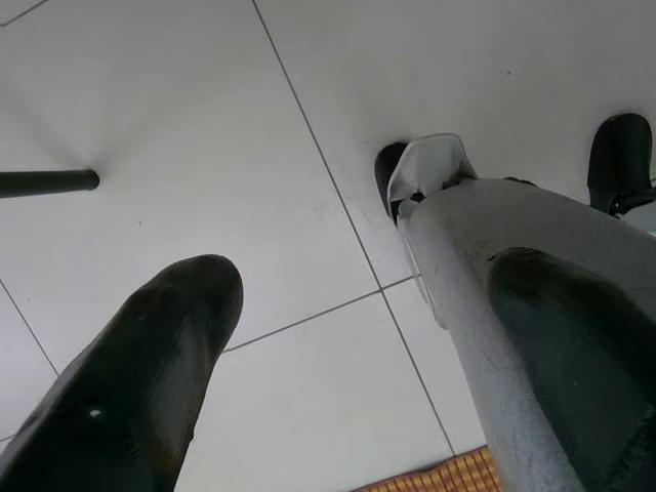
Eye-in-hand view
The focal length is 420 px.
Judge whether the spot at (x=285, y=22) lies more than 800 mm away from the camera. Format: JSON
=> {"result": false}
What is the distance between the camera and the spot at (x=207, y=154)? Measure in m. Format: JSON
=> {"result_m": 0.575}
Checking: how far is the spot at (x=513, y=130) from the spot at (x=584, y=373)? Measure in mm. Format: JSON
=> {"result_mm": 548}
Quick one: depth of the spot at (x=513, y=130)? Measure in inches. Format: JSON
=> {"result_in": 21.6}
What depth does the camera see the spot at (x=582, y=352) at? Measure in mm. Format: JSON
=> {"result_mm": 68}
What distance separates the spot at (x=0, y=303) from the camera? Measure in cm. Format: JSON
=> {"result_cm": 65.0}
